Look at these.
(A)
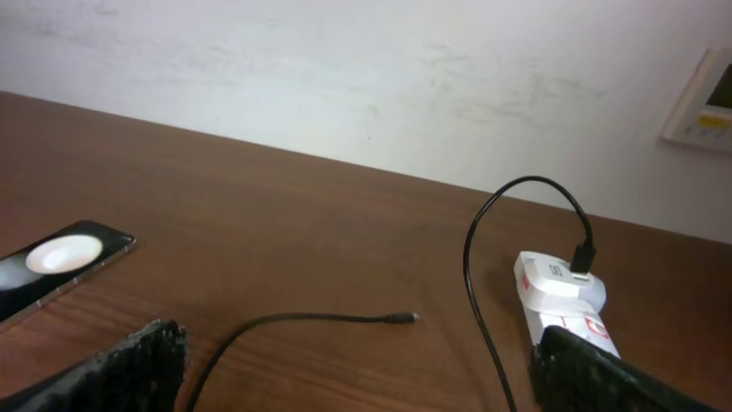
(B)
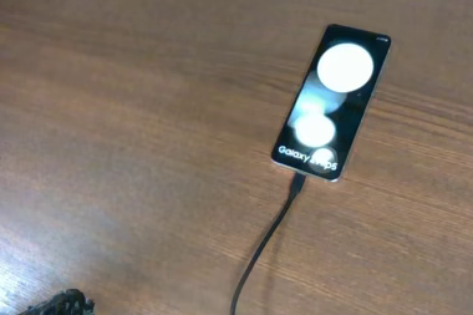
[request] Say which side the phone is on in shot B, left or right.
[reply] right
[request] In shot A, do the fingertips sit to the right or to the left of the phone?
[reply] right
